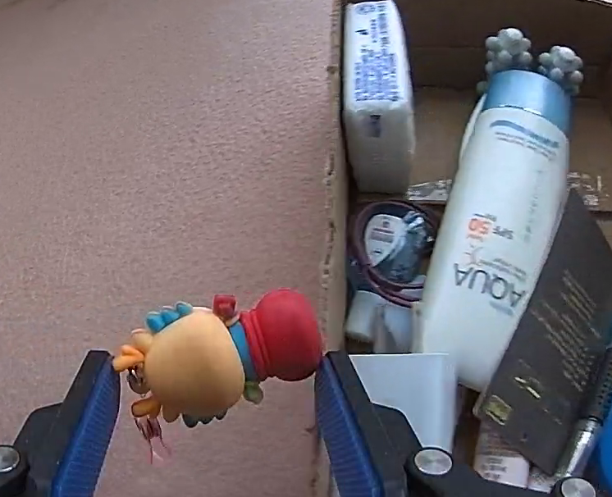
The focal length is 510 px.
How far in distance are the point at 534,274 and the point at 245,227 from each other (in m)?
0.130

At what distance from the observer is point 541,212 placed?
0.177 metres

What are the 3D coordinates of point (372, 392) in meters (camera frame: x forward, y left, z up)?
(0.143, -0.020, -0.042)

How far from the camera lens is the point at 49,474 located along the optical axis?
2.76 inches

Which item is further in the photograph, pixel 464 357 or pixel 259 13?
pixel 259 13

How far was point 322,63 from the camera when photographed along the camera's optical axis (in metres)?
0.283

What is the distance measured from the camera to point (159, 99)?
279 millimetres

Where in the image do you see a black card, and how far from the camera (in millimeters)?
(554, 335), 165 millimeters

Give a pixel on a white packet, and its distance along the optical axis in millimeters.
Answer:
(377, 89), 185 millimeters

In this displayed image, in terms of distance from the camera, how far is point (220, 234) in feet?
0.764

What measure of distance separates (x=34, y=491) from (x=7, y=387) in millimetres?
165

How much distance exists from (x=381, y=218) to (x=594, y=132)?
0.475 feet

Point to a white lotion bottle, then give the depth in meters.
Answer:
[500,239], 0.172 meters

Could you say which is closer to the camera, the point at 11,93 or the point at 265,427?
the point at 265,427

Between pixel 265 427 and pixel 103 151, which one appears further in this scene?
pixel 103 151

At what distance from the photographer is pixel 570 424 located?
0.528 ft

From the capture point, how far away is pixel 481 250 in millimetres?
171

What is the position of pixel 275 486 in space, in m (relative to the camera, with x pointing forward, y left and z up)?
(0.179, 0.009, -0.091)

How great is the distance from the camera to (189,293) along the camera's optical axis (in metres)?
0.219

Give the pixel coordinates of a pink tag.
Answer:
(154, 438)

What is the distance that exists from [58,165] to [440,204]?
20.7cm
